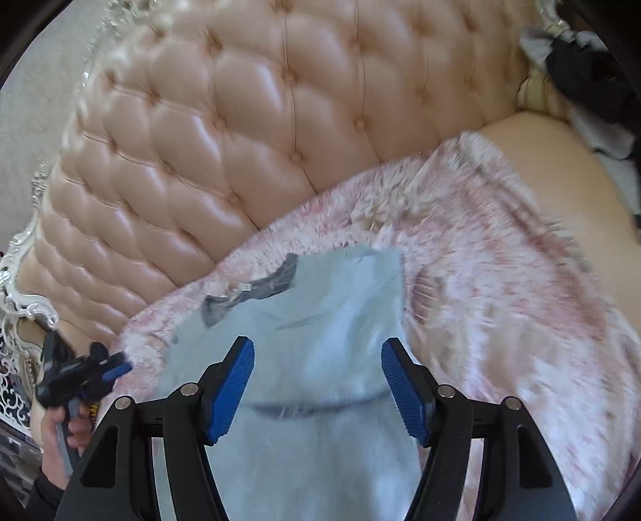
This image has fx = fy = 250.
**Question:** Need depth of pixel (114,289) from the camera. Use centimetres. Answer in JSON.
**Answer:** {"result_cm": 51.1}

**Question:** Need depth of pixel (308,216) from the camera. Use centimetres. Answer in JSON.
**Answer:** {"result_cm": 40.3}

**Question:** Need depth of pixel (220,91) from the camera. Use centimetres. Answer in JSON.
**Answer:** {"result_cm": 29.5}

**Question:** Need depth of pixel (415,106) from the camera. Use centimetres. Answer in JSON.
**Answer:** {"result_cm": 35.1}

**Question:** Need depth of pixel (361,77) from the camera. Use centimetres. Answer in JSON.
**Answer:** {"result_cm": 31.1}

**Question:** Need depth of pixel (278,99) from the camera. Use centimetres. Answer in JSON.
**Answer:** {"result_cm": 32.4}

